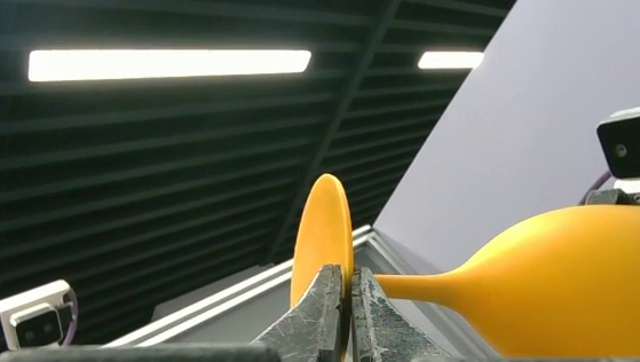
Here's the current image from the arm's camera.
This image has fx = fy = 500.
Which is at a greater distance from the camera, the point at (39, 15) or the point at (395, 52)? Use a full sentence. Ranking the point at (39, 15) and the point at (395, 52) by depth, the farther comes out as the point at (395, 52).
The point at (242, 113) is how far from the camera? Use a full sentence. The point at (242, 113) lies at roughly 2.47 m from the camera.
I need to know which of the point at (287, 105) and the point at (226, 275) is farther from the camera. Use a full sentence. Between the point at (287, 105) and the point at (226, 275), the object deeper in the scene is the point at (226, 275).
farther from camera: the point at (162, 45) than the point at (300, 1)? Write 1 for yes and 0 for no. 0
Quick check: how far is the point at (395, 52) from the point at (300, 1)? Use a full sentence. Measured point to point, the point at (395, 52) and the point at (300, 1) are 0.87 m apart.
